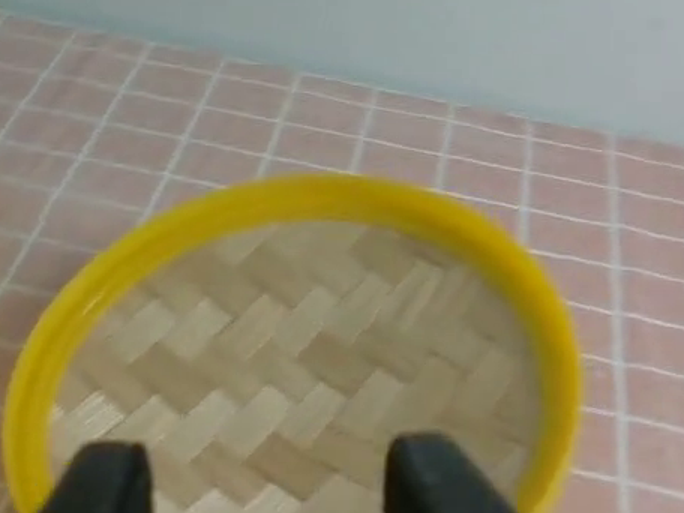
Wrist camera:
Query: What's the distance to point <300, 494> from the camera position (meters)? No need to be exact. Tell me briefly.
Result: Maybe 0.52 m.
Query: What's the distance to point <323, 339> from the camera position (meters)? No need to be exact. Tell me briefly.
Result: Maybe 0.57 m.
Query: What's the distance to point <134, 18> from the camera position (meters)? No need to be exact. Tell me briefly.
Result: Maybe 0.84 m.
Query: What's the distance to point <267, 474> from the camera position (meters)? No need to be exact. Tell me briefly.
Result: Maybe 0.53 m.
Query: What's the distance to point <489, 456> from the camera position (meters)? No need to be exact. Tell me briefly.
Result: Maybe 0.51 m.
Query: What's the distance to point <489, 83> from the camera position (meters)? No need to be exact. Tell me briefly.
Result: Maybe 0.82 m.
Query: Can you measure point <300, 494> to point <323, 339> (meters)? No need to be exact. Tell me briefly.
Result: About 0.07 m.
Query: Estimate the distance from the camera to point <519, 84>. [meters] No need to be exact. Tell me briefly.
Result: That's 0.82 m.
